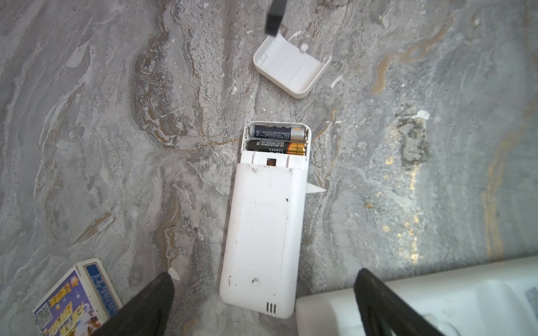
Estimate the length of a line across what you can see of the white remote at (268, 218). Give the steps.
Real size ≈ 5.3 cm
Endpoints: (230, 214), (302, 222)
Size in pixels = √((302 - 230)² + (222 - 214)²) = 72 px
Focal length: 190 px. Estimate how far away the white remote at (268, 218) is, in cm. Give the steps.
Distance from the camera = focal length × real size / size in pixels = 190 × 5.3 / 72 = 14.0 cm
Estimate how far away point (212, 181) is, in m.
0.163
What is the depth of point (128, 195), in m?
0.178
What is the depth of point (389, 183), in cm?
13.5
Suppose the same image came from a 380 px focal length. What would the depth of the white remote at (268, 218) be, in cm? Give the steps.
Distance from the camera = focal length × real size / size in pixels = 380 × 5.3 / 72 = 28.0 cm
